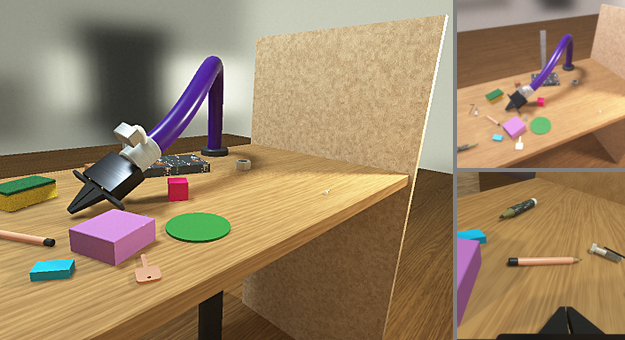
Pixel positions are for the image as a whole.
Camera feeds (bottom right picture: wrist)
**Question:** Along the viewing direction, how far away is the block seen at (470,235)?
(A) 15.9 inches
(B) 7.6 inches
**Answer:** B

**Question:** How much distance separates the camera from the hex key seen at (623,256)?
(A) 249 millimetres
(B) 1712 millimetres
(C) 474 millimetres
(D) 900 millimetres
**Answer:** A

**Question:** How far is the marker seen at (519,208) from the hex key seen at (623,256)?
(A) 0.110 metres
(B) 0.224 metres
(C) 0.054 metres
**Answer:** B

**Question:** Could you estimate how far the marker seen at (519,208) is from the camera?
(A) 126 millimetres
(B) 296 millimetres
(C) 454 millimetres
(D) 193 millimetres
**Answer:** B

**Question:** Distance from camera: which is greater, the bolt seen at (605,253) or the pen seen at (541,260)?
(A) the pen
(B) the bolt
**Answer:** B

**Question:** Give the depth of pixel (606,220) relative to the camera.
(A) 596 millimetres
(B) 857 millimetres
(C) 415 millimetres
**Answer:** C

